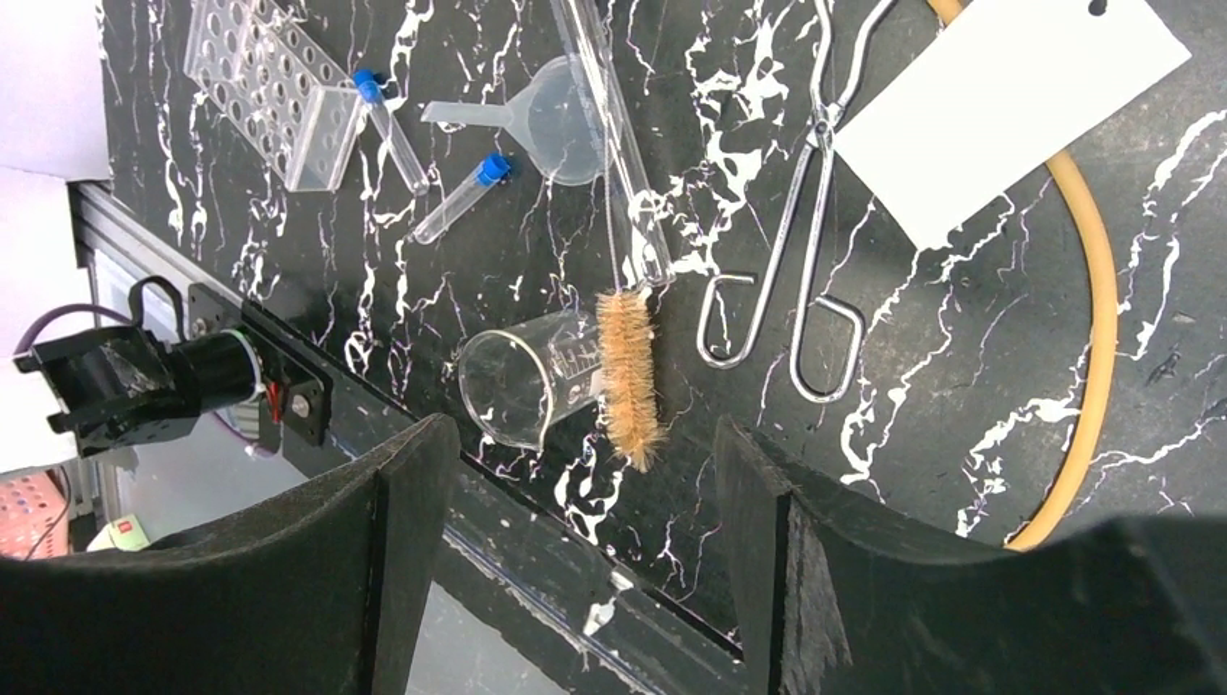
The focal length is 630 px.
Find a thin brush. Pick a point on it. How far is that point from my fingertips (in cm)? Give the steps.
Where the fingertips would meet: at (581, 428), depth ≈ 14.9 cm
Thin brush: at (631, 380), depth ≈ 32.0 cm
Ahead = object depth - fingertip depth = 32.0 - 14.9 = 17.1 cm
Right of the fingertips ≈ 1.6 cm
Down from the fingertips ≈ -0.4 cm
Straight-line distance = sqrt(ahead^2 + right^2 + down^2) = sqrt(17.1^2 + 1.6^2 + (-0.4)^2) = 17.2 cm
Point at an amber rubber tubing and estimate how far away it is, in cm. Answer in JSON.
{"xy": [1100, 320], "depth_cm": 22.6}
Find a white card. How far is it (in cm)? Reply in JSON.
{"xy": [1013, 100], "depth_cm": 21.8}
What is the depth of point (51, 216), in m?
0.643
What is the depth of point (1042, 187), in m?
0.229
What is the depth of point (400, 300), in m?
0.430
